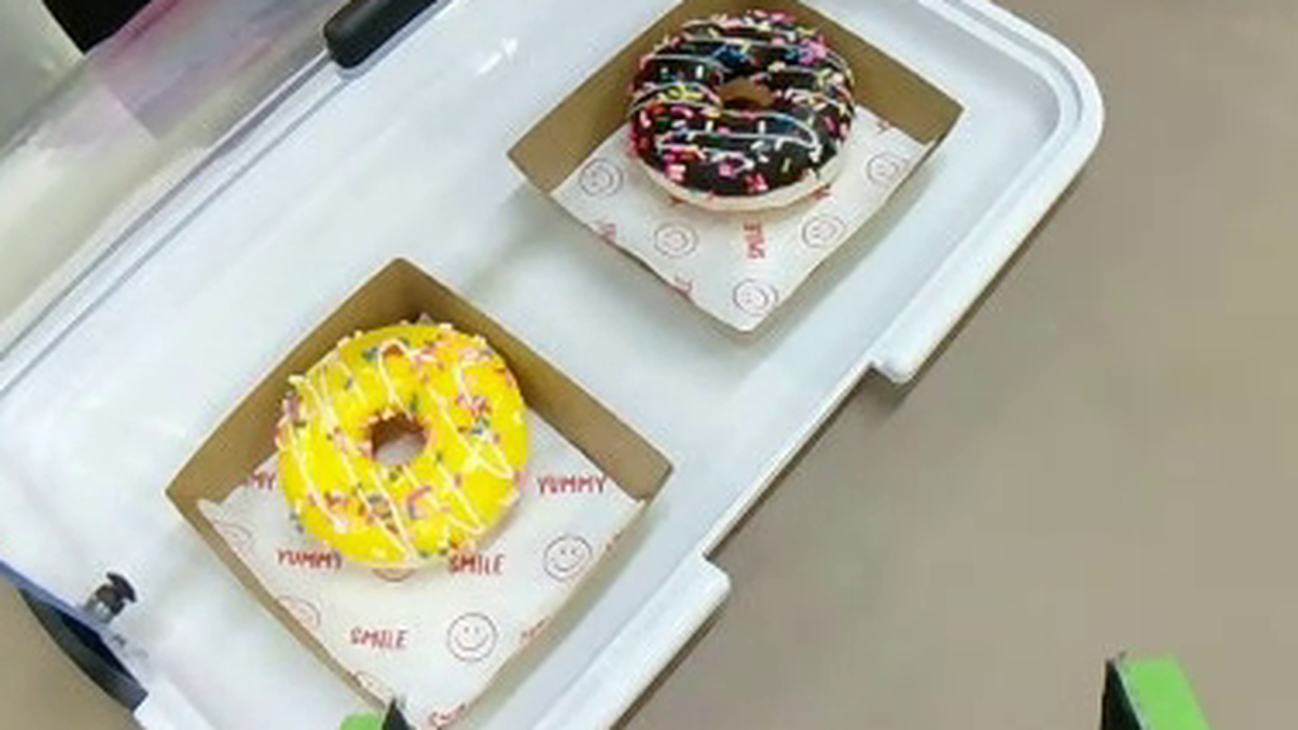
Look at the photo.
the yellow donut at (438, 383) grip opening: 0.092 meters
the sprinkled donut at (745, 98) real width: 0.090 meters
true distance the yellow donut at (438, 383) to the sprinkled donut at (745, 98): 0.168 meters
